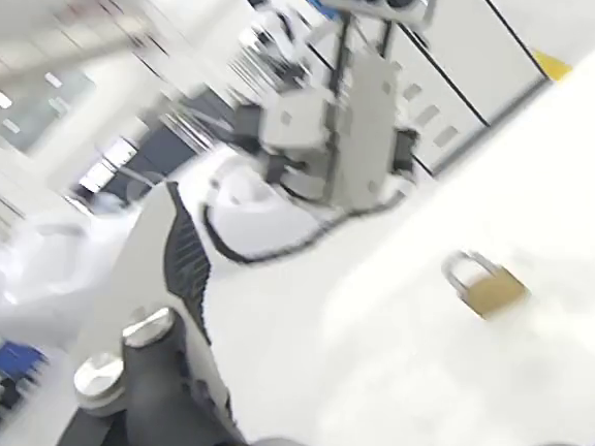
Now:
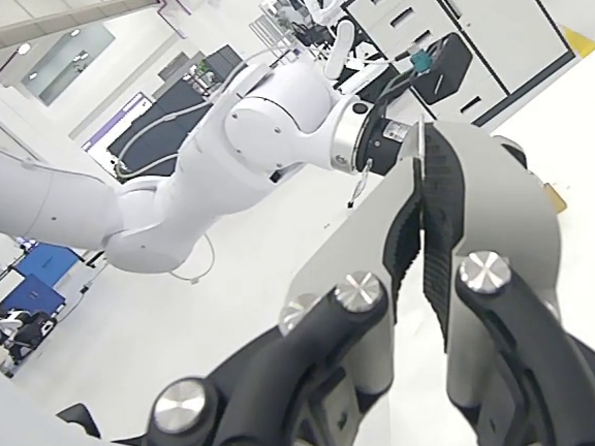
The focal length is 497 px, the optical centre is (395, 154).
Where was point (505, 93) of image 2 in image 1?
[481, 122]
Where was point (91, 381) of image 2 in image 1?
hidden
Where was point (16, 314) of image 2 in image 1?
out of view
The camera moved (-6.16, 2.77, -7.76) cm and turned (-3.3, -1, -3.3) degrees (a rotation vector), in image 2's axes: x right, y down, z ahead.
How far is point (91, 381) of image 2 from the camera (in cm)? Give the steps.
Match in image 1: hidden, so can't triangulate
Depth ~ 357.9 cm
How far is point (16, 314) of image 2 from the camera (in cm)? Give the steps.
Match in image 1: out of view, so can't triangulate
Depth ~ 451.4 cm
